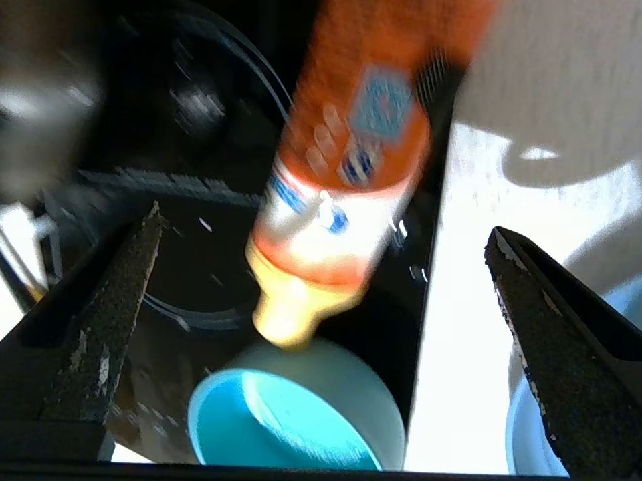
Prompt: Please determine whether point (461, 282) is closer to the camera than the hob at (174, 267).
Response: Yes

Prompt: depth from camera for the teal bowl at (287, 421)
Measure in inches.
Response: 10.8 inches

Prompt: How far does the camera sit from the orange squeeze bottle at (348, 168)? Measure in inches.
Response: 6.1 inches

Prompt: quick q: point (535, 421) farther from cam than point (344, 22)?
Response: Yes

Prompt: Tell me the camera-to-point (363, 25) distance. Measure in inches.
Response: 5.4 inches

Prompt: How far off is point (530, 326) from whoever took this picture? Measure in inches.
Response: 3.9 inches

